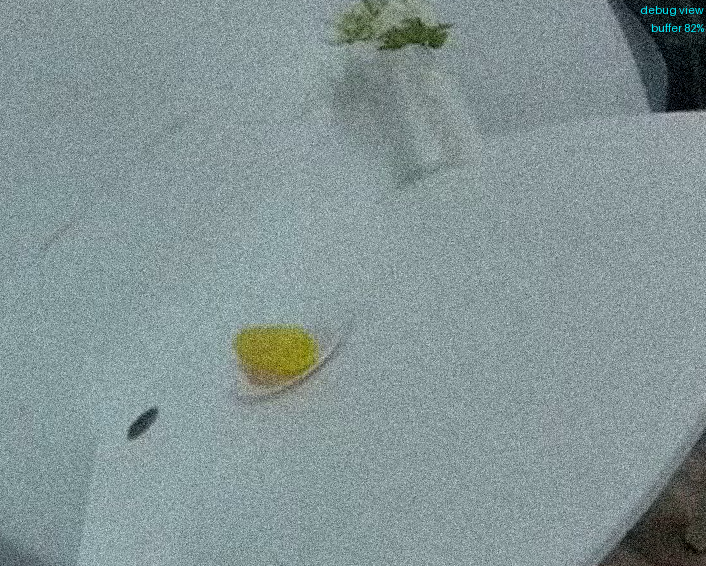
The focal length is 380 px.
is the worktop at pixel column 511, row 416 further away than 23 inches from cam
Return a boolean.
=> false
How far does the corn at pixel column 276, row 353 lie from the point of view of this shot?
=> 16.8 inches
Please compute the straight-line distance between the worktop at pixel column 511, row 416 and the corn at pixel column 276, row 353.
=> 9.9 inches
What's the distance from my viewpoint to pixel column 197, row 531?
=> 10.7 inches
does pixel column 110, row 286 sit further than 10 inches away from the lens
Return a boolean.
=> true
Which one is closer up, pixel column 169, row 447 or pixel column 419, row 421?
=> pixel column 419, row 421
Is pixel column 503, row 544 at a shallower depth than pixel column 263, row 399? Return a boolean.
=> true
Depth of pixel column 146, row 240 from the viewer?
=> 23.9 inches
